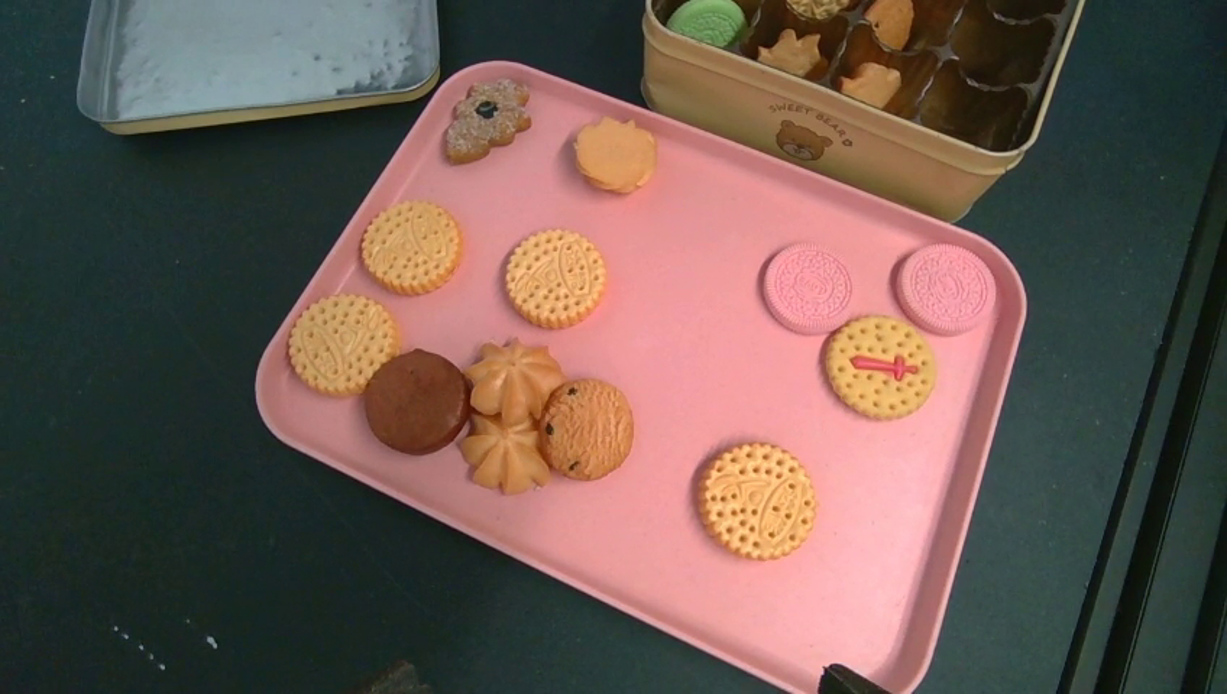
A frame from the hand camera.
What's the range from the camera to the pink tray? Roughly is fine. Reply in plain English.
Answer:
It's 29 cm away.
how wide the orange cookie at (756, 487) is? Roughly is fine. Reply in plain English.
Answer:
Close to 5 cm.
How far would I have to move to get from the pink tray at (718, 375) to the orange cookie at (756, 487) in a straight line? Roughly is fine. Reply in plain English.
Answer:
Around 5 cm, point to point.
Before the grasp: does the brown cookie at (415, 398) fit within a 2 cm grip aperture? (yes/no)
Answer:
no
Nearer to camera: the orange cookie at (756, 487), or the cookie tin at (193, 64)? Reply in plain English.
Answer:
The orange cookie sits closer.
